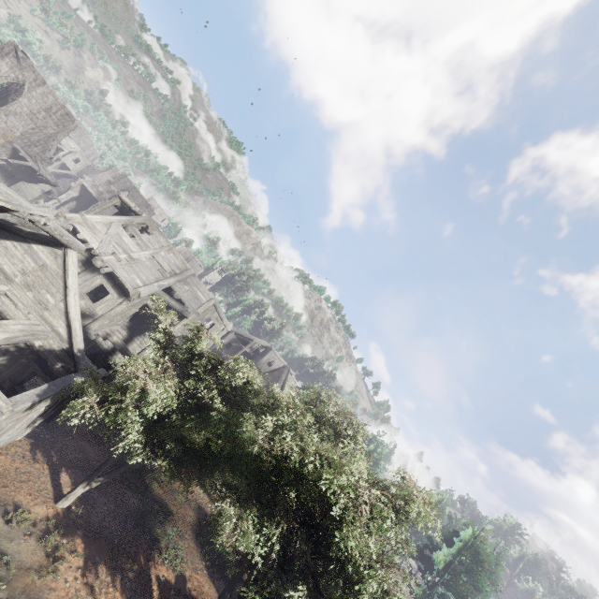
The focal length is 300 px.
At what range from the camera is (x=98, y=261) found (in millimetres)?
14461

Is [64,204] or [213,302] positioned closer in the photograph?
[213,302]

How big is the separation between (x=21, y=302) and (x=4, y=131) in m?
22.0

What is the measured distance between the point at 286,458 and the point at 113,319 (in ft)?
43.4

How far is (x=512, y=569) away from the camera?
75.6 metres

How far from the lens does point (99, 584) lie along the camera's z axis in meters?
8.69

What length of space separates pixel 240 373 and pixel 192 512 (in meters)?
11.1

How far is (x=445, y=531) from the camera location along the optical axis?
81.5 ft

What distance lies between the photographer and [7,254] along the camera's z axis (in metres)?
11.3

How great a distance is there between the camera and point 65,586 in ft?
26.5

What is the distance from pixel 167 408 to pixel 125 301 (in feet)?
24.6

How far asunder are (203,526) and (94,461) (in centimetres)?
638

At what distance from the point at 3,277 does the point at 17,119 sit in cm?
2152

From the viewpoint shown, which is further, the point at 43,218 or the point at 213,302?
the point at 213,302

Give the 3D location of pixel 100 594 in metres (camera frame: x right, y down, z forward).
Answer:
(-5.68, 8.43, 8.55)

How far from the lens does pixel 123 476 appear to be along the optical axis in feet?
45.9

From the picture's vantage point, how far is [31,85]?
24.0 m

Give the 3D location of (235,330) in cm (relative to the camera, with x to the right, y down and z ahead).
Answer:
(-924, 452, 4316)

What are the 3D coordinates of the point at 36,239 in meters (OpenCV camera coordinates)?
(-10.15, -2.33, 11.54)

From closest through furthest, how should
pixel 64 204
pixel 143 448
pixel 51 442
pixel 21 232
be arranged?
pixel 143 448, pixel 21 232, pixel 51 442, pixel 64 204

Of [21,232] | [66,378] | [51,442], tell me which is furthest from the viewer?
[51,442]

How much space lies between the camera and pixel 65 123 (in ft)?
84.5
